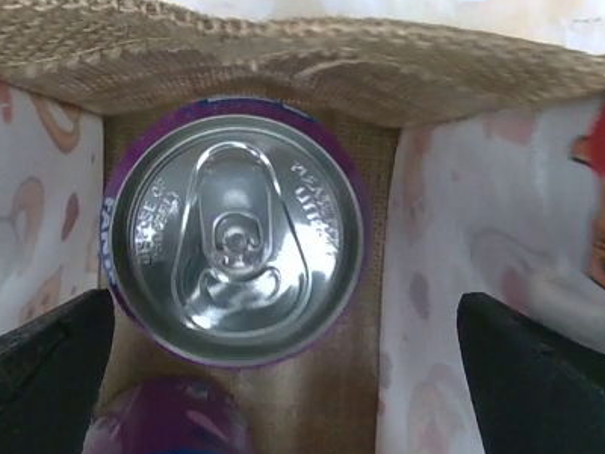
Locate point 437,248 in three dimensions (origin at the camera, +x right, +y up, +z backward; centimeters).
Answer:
(4.2, -0.7, -18.2)

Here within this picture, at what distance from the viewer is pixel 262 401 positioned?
0.25m

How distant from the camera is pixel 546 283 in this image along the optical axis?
114 millimetres

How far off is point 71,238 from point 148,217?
0.08 m

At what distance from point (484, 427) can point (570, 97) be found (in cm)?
7.2

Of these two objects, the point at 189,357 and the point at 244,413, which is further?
the point at 244,413

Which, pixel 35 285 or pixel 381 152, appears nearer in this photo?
pixel 35 285

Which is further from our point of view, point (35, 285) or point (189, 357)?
point (35, 285)

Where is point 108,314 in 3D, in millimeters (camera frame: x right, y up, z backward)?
(-48, -22, -146)

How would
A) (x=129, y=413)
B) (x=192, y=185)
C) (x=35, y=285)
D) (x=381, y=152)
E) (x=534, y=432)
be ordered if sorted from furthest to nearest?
(x=381, y=152) > (x=129, y=413) > (x=35, y=285) > (x=192, y=185) > (x=534, y=432)

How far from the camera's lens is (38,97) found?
15.2 centimetres

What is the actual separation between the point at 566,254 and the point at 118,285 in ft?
0.29

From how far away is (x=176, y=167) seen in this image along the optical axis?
0.12 m

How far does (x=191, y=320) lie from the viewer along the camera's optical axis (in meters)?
0.13

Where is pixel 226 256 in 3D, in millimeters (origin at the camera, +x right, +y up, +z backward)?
(-16, -6, -126)

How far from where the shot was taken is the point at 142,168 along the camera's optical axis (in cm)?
12.5

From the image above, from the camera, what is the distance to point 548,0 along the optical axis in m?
0.24

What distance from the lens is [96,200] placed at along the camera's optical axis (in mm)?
219

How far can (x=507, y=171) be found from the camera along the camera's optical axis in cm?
12.9

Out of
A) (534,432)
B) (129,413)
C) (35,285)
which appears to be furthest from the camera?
(129,413)

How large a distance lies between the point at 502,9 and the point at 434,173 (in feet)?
0.34

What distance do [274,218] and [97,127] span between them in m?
0.11

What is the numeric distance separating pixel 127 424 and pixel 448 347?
4.20 inches
